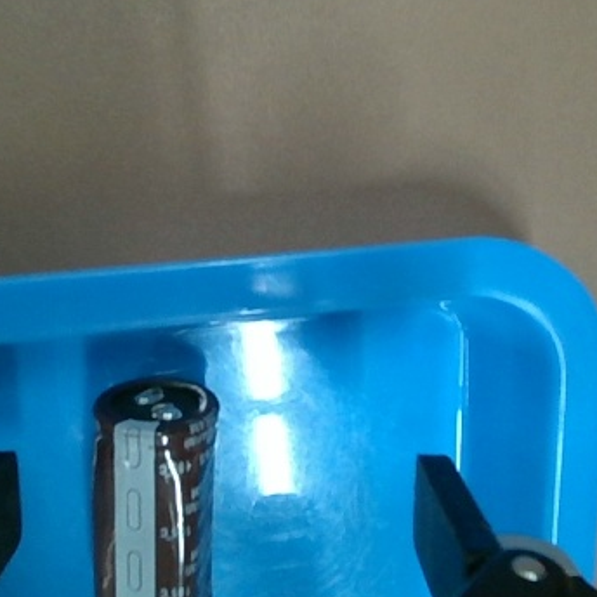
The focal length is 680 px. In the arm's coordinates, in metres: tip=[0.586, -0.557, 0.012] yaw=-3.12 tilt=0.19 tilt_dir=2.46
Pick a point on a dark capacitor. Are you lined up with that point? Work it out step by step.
Dark capacitor: at (155, 511)
Where the gripper would land: (216, 492)
Error right in the image ≈ -0.015 m
Error up in the image ≈ 0.004 m
Image right, in the arm's axes = (cos(yaw), sin(yaw)) = (cos(-3.12), sin(-3.12)) = (-1.000, -0.022)
Image up, in the arm's axes = (-sin(yaw), cos(yaw)) = (0.022, -1.000)
Move = error right * image right + error up * image up = -0.015 * (-1.000, -0.022) + 0.004 * (0.022, -1.000) = (0.015, -0.004) m
Goal = tip + move = (0.586, -0.557) + (0.015, -0.004) = (0.601, -0.561) m
Length of the move = sqrt(0.015^2 + (-0.004)^2) = 0.016 m
Lined up (within 0.02 m)? 0.016 < 0.02, so yes
